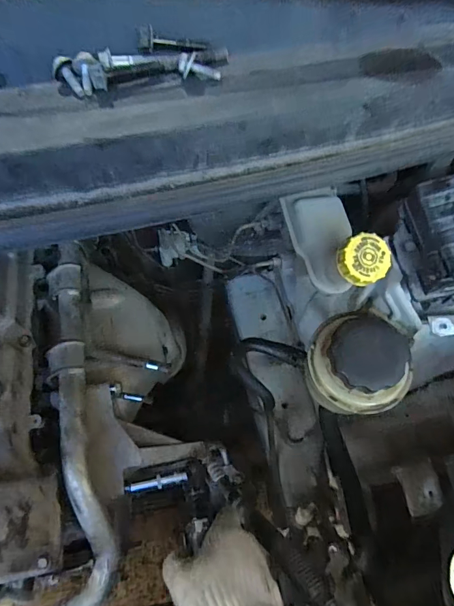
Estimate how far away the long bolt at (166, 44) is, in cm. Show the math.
Opposite edges: (138, 45), (209, 43)
Actual span ≈ 4.6 cm
Span in pixels = sqrt((209 - 138)^2 + (45 - 43)^2) = 71 px
Focal length ≈ 410 px
Depth = focal length * actual span / span in pixels = 410 * 4.6 / 71 = 26.6 cm
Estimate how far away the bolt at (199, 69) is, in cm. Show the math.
Opposite edges: (178, 70), (220, 72)
Actual span ≈ 2.7 cm
Span in pixels = sqrt((220 - 178)^2 + (72 - 70)^2) = 42 px
Depth = focal length * actual span / span in pixels = 410 * 2.7 / 42 = 26.4 cm
